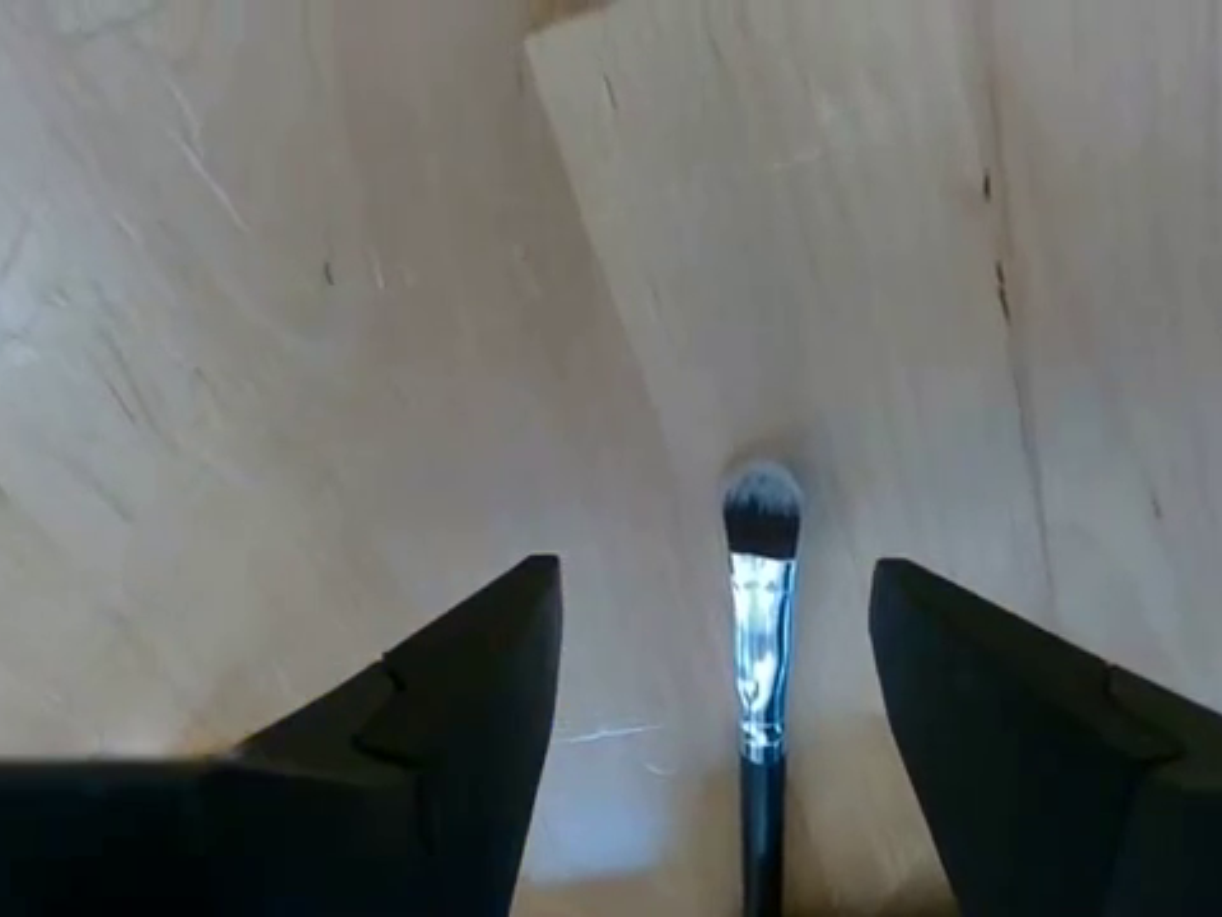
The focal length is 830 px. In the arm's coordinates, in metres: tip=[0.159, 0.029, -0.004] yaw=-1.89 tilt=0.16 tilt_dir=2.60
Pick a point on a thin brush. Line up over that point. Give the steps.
Thin brush: at (762, 495)
Spot straight below the gripper: (724, 547)
Offset right in the picture ≈ 0.005 m
Offset up in the picture ≈ 0.008 m
Picture right, in the arm's axes = (cos(yaw), sin(yaw)) = (cos(-1.89), sin(-1.89)) = (-0.314, -0.949)
Picture up, in the arm's axes = (-sin(yaw), cos(yaw)) = (0.949, -0.314)
Move = offset right × picture right + offset up × picture up = 0.005 × (-0.314, -0.949) + 0.008 × (0.949, -0.314) = (0.006, -0.007) m
Goal = tip + move = (0.159, 0.029) + (0.006, -0.007) = (0.165, 0.022) m
Length of the move = √(0.006² + (-0.007)²) = 0.009 m
Lined up before the move (within 0.02 m)? 0.009 < 0.02, so yes
